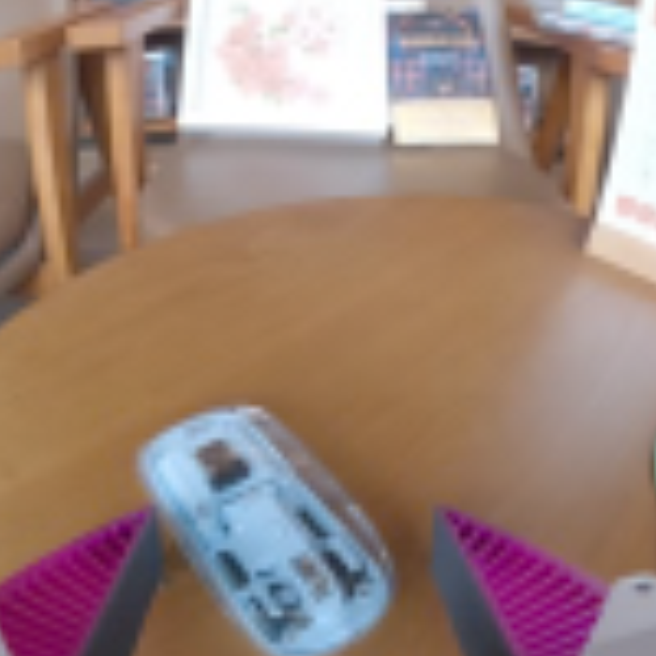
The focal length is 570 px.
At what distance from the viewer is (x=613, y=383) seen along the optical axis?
0.906 feet

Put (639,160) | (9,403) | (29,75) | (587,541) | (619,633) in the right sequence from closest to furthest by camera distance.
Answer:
(619,633)
(587,541)
(9,403)
(639,160)
(29,75)

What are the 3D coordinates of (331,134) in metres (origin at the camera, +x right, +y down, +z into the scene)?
(0.006, -0.269, 0.771)

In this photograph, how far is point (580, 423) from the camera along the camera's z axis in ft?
0.84

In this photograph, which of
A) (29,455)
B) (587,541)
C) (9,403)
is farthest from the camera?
(9,403)

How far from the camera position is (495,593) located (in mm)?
111

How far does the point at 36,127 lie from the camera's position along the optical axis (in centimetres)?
61.4

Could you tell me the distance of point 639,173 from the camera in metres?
0.34

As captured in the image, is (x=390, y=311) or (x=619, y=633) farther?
(x=390, y=311)

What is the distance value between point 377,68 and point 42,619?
0.81 m

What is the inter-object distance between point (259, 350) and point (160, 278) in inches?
3.51

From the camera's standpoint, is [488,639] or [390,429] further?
[390,429]

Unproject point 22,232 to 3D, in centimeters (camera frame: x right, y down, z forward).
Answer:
(-40.1, -12.2, 67.5)

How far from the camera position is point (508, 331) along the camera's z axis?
0.31 metres

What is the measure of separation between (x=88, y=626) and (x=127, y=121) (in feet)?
2.25

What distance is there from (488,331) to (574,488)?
0.351ft

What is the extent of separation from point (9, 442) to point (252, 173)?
0.50 meters

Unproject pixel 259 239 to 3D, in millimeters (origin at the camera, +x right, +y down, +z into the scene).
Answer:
(-45, -58, 371)

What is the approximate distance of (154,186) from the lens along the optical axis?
2.109ft

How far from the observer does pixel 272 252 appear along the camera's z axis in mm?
360

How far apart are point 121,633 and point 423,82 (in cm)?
80.3

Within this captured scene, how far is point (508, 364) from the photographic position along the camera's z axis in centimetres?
28.7

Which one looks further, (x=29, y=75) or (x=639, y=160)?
(x=29, y=75)
